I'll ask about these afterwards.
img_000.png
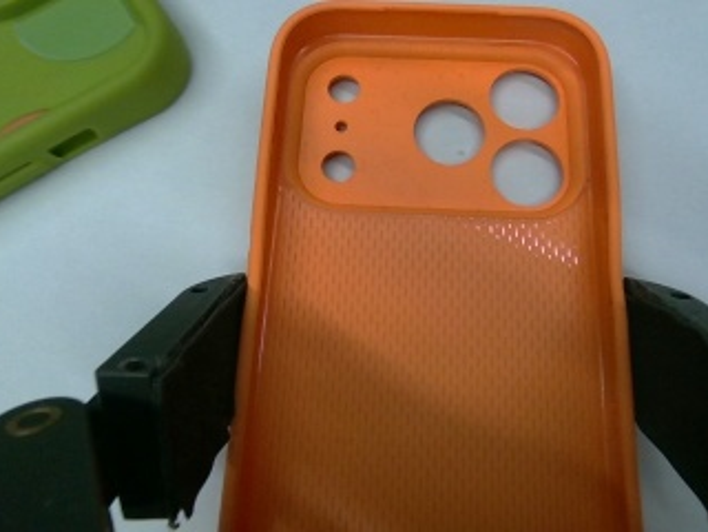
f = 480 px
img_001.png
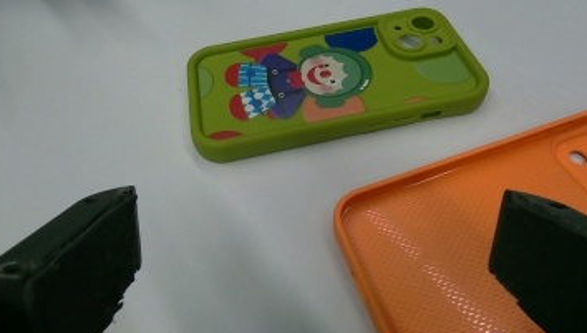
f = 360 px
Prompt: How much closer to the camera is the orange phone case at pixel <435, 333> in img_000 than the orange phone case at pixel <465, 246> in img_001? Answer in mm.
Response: 59 mm

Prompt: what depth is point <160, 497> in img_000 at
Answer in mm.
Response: 61 mm

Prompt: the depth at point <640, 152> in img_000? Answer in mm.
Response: 108 mm

